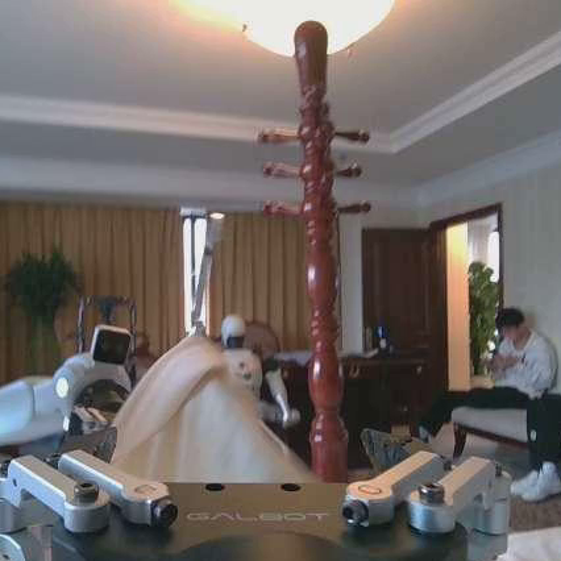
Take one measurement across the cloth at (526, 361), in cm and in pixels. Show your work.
Actual size ~ 47.1 cm
Edges: (522, 391), (532, 331)
Size in pixels = sqrt((532 - 522)**2 + (391 - 331)**2) = 61 px
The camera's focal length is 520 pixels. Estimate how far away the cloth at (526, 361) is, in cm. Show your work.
Distance from the camera = focal length * actual size / size in pixels = 520 * 47.1 / 61 = 401.5 cm
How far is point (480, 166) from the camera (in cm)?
464.2
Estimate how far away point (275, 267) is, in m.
5.629
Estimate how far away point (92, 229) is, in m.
4.979
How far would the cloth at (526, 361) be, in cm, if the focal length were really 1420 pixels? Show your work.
Distance from the camera = focal length * actual size / size in pixels = 1420 * 47.1 / 61 = 1096.4 cm
